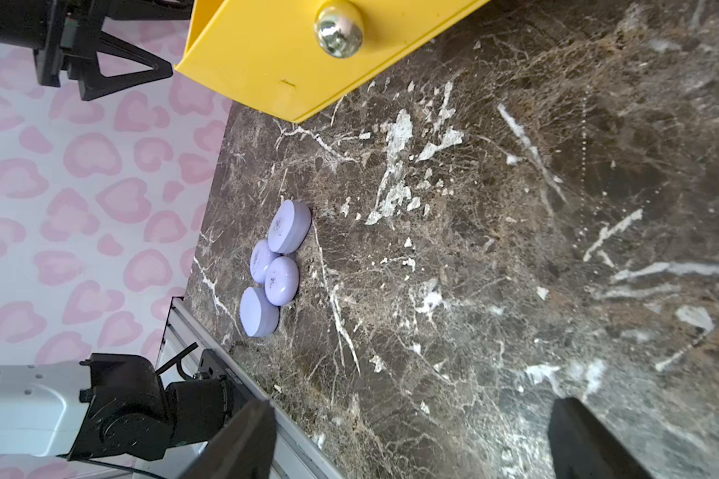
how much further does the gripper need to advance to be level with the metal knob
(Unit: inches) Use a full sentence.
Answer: Measured along the approach axis, the fingertips are short of the metal knob by 4.4 inches.
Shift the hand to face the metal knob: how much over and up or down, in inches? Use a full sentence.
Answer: In the wrist camera view, aligning the jaws with the metal knob takes a move of 1.2 inches left and 3.2 inches up.
